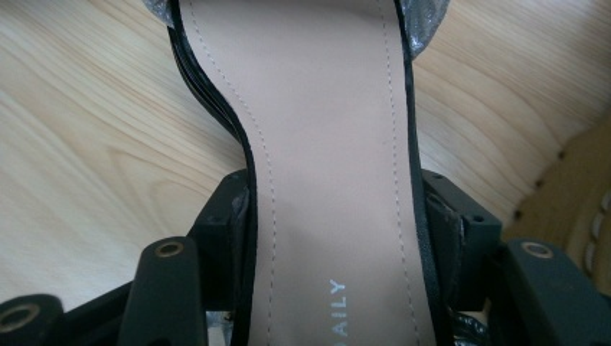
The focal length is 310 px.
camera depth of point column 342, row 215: 79 mm
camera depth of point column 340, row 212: 79 mm
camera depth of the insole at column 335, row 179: 82 mm
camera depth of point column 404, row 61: 90 mm
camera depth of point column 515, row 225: 131 mm
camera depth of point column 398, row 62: 90 mm
